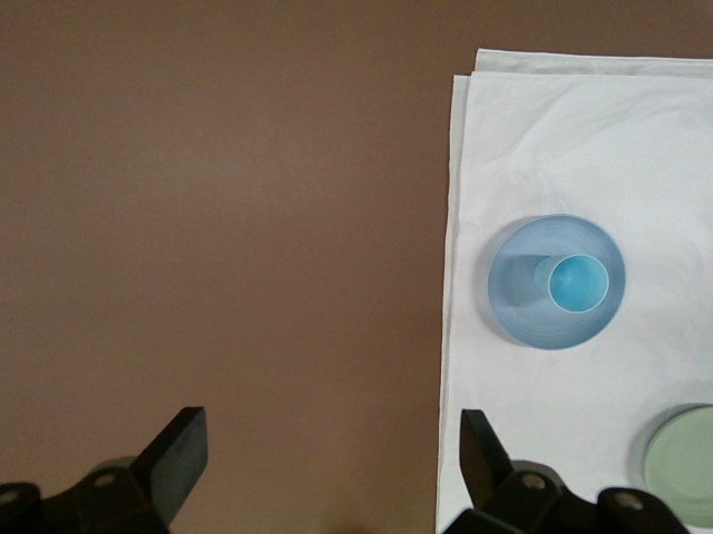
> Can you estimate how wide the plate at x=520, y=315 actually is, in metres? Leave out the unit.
0.200
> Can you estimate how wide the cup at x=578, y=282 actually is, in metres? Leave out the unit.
0.095
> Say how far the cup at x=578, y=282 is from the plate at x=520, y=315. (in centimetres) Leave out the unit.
9.2
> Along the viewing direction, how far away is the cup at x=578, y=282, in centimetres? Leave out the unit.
60.0
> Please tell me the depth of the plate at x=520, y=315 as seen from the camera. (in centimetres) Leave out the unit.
63.6
